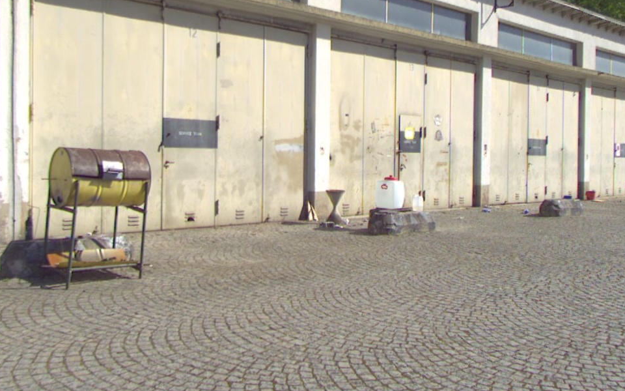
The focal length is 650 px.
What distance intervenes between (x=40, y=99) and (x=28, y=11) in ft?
3.85

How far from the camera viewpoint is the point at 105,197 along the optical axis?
6.48 m

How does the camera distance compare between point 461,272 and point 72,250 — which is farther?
point 461,272

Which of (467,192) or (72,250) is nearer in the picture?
(72,250)

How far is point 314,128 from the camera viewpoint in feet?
41.5

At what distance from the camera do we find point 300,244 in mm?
9303

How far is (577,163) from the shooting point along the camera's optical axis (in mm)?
20787

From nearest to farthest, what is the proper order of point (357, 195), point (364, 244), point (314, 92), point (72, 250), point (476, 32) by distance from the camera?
point (72, 250), point (364, 244), point (314, 92), point (357, 195), point (476, 32)

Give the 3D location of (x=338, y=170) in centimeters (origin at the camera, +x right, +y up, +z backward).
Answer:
(52, 49, -1326)

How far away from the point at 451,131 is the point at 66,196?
11.5 m

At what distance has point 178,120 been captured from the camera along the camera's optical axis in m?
10.5

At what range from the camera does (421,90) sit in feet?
49.6

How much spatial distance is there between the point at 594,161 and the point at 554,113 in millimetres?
3059

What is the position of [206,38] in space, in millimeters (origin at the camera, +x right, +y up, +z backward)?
(-1826, 2581, -10828)

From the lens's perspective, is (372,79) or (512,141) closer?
(372,79)

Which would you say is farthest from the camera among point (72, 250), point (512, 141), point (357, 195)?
point (512, 141)

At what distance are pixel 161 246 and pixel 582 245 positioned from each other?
245 inches

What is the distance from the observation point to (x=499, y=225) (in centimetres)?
1256

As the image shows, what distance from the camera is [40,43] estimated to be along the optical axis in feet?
29.0

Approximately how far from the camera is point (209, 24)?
10870 mm

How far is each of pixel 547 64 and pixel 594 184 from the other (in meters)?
4.87

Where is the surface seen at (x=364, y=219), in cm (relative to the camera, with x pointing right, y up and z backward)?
(95, -43, -1231)

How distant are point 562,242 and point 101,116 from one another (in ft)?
24.0
